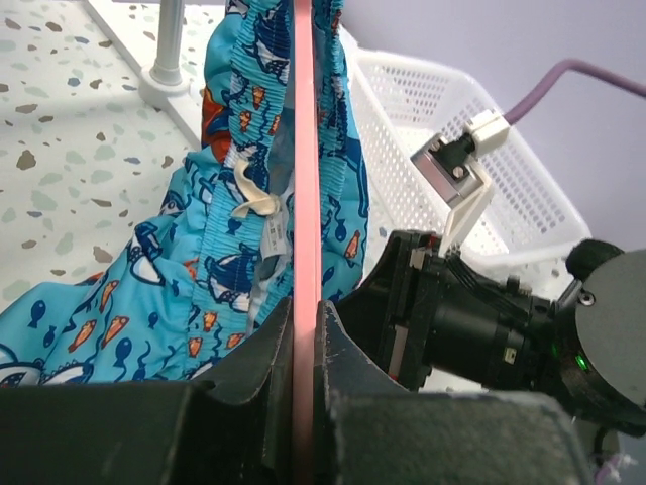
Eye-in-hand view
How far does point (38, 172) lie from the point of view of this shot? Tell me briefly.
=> 36.9 cm, roughly.
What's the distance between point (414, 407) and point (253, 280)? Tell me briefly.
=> ~26.3 cm
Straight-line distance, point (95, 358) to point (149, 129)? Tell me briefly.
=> Roughly 29.2 cm.
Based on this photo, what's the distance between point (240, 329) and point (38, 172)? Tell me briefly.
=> approx 26.4 cm
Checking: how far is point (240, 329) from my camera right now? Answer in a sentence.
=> It's about 28.0 cm away.
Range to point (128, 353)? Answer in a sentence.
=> That's 25.5 cm.
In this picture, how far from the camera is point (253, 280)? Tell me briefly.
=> Around 28.8 cm.
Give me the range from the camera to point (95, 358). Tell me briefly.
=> 25.3 cm or so.
